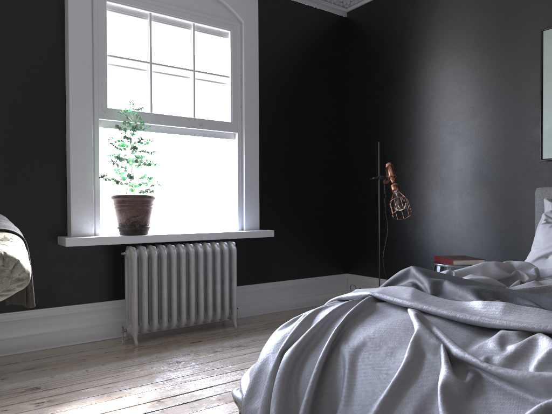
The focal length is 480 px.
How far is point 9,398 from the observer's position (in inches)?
113

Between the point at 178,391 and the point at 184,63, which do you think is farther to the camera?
the point at 184,63

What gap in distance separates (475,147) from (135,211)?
10.3ft

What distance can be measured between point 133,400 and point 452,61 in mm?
4098

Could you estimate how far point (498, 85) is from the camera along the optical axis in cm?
430

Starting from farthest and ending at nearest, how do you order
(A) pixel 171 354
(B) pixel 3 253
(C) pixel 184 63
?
(C) pixel 184 63, (A) pixel 171 354, (B) pixel 3 253

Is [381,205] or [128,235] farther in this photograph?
[381,205]

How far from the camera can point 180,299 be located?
428 centimetres

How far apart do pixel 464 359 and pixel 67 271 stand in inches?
133

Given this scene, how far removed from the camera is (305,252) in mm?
5505

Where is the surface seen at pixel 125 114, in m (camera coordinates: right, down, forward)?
(-1.27, -0.87, 4.03)

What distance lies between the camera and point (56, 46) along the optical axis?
3.94 metres

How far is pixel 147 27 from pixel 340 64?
8.01 feet

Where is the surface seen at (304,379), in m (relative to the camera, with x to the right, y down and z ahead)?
(0.12, 0.70, 2.06)

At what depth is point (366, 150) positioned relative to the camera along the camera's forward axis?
5.61 meters

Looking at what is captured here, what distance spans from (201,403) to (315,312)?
0.97 m

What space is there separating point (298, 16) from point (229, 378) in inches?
160

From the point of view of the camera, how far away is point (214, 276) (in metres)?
4.48

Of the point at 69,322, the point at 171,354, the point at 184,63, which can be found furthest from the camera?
the point at 184,63

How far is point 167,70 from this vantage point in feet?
14.5

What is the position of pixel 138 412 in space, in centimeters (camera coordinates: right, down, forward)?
(-77, 110, 268)

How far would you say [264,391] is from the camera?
2.09 metres

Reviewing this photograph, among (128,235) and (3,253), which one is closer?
(3,253)
